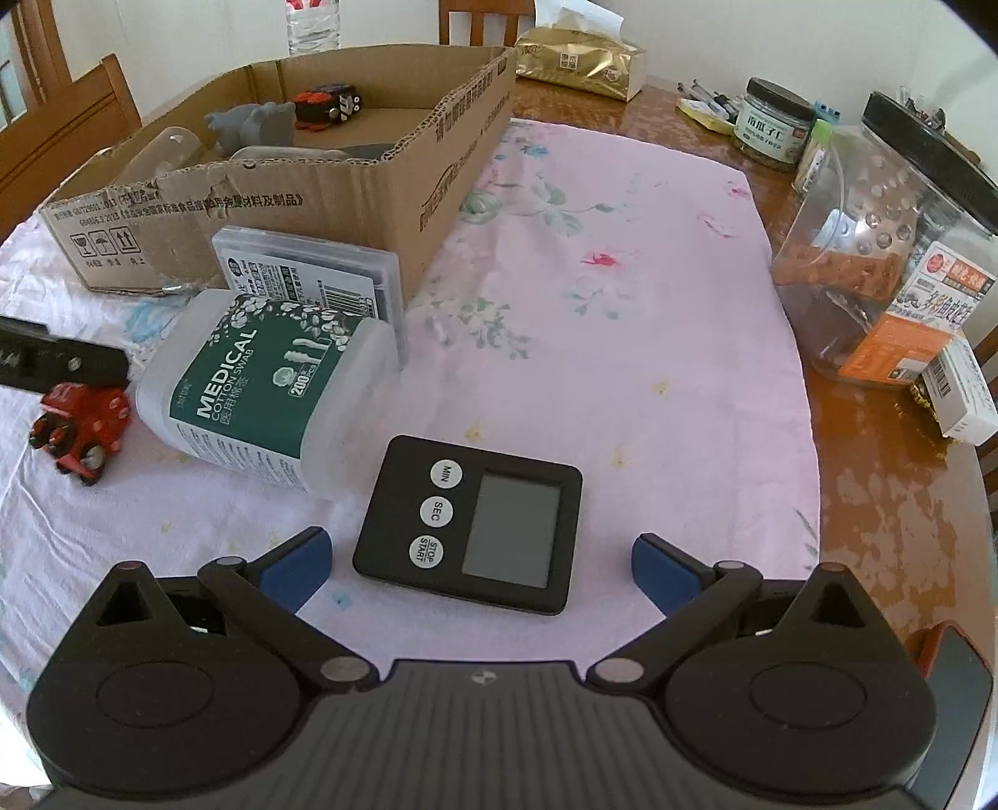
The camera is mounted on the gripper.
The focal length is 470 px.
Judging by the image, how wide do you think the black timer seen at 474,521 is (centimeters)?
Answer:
6.7cm
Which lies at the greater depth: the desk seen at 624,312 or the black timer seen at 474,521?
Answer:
the desk
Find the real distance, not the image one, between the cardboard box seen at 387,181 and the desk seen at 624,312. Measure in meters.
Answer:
0.121m
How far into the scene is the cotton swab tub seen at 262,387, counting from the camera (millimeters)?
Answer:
132mm
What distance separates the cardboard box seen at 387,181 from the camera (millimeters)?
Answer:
142mm
